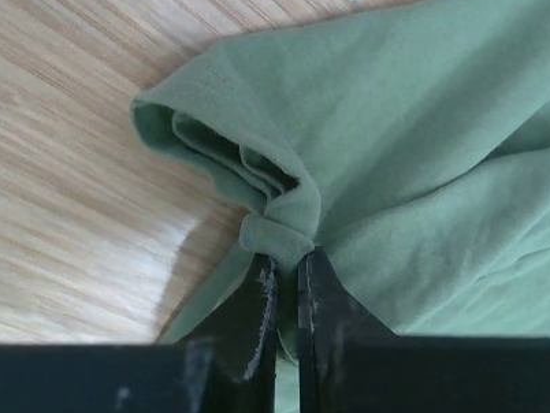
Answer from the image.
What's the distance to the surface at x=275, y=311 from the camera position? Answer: ~9.6 centimetres
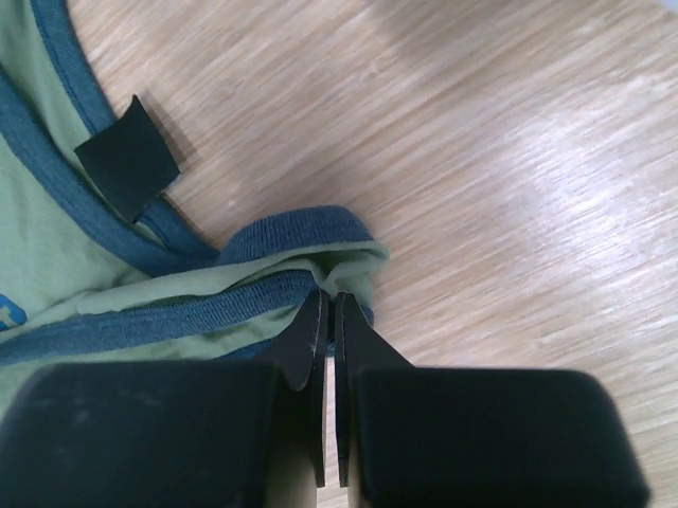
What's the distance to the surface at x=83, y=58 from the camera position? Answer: ~17.1 centimetres
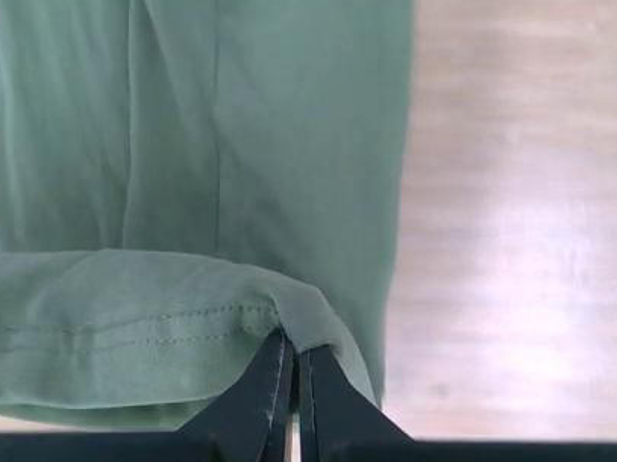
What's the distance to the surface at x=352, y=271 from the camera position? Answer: ~29.0 centimetres
